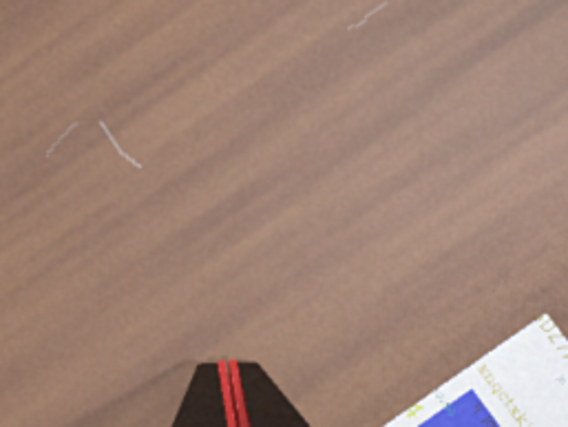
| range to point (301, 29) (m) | 0.143 |
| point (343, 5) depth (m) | 0.143 |
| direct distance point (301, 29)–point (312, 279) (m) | 0.045 |
